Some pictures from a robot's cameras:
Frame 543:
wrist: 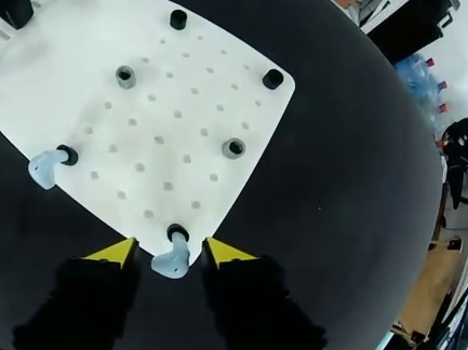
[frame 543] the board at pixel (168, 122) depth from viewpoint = 5 inches
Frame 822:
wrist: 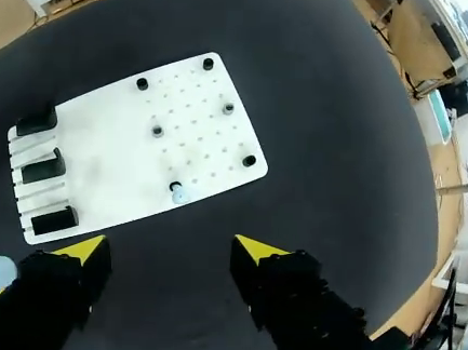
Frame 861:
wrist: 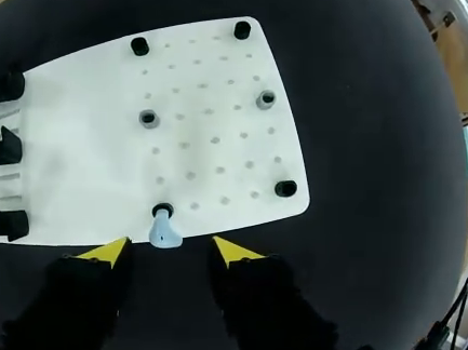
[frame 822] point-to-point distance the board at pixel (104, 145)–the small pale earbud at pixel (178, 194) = 4 inches
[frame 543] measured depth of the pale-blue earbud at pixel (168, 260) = 4 inches
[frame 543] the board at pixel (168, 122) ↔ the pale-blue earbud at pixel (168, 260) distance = 3 inches
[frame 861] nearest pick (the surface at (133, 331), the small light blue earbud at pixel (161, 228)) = the small light blue earbud at pixel (161, 228)
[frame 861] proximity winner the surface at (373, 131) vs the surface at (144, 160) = the surface at (144, 160)
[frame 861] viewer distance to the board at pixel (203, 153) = 6 inches
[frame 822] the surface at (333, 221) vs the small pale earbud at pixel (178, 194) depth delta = 3 inches
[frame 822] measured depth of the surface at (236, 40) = 10 inches
